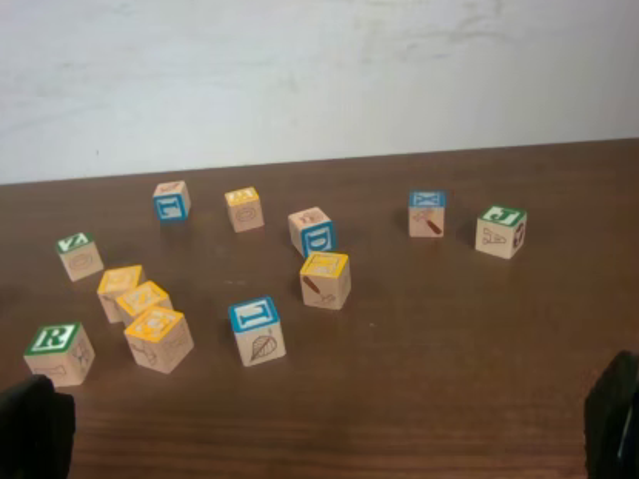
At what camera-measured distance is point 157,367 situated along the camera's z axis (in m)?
0.342

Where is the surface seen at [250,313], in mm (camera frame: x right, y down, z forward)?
(-47, 50, 339)

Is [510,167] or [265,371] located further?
[510,167]

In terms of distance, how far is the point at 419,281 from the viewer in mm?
404

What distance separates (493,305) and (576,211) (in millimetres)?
169

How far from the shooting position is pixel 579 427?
280mm

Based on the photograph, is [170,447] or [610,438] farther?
[170,447]

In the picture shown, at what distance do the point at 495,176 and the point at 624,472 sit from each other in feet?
1.637

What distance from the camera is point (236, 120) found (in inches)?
24.26

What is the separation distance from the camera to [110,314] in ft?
1.287

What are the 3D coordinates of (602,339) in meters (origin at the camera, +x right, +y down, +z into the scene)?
(0.185, 0.065, 0.333)

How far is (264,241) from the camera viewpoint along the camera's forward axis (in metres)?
0.480

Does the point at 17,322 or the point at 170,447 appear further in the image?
the point at 17,322

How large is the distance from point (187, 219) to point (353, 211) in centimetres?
17.8

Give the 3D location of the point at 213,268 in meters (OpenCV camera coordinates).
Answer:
(-0.096, 0.026, 0.449)

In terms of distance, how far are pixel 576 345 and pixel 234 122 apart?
1.479ft

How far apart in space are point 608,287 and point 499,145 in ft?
0.929

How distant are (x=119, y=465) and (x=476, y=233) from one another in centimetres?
33.8

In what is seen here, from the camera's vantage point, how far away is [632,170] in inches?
20.88

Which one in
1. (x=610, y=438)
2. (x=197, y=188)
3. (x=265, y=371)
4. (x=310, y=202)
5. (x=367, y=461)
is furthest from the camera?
(x=197, y=188)

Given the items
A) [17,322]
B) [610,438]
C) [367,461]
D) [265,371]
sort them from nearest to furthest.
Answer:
[610,438] → [367,461] → [265,371] → [17,322]

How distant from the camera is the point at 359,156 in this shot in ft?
2.075

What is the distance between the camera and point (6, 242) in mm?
531
